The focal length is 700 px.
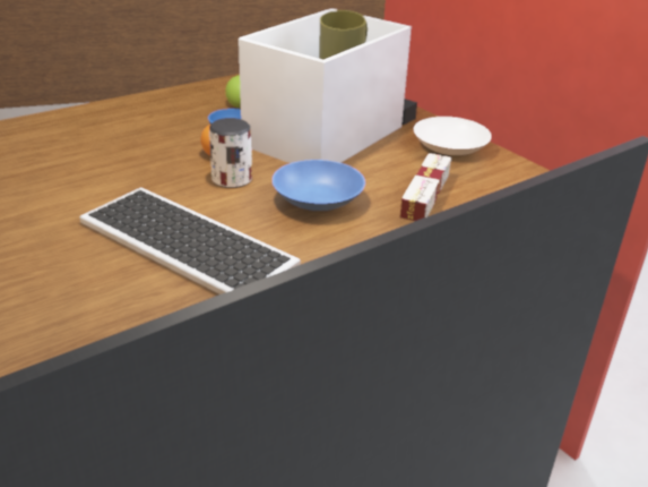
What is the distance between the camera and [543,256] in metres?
1.17

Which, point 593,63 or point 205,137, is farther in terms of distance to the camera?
point 593,63

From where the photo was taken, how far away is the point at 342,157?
54.81 inches

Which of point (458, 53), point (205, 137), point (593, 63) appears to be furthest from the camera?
point (458, 53)

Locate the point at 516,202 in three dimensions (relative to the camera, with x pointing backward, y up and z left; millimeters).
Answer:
(-1040, 61, -285)

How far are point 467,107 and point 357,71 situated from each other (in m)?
0.61

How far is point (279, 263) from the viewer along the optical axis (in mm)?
1062

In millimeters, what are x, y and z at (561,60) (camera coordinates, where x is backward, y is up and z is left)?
(-1574, 412, -535)

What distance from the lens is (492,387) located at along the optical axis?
4.189ft

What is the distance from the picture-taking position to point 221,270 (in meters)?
1.04

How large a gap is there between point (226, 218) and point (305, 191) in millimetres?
162

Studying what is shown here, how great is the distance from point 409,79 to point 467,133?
1.836ft

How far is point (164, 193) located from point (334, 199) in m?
0.30

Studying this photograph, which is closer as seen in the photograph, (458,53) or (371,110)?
(371,110)

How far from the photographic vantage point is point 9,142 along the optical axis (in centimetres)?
142.1

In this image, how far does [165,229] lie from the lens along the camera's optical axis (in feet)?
3.73

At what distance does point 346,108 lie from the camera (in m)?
1.34

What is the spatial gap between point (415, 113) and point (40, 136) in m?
0.80

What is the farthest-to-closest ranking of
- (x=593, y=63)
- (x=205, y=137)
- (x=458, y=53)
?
(x=458, y=53) → (x=593, y=63) → (x=205, y=137)

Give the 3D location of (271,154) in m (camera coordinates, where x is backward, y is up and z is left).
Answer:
(-1.404, 0.177, 0.104)

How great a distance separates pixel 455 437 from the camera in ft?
4.20

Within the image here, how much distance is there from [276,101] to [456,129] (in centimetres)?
41.5
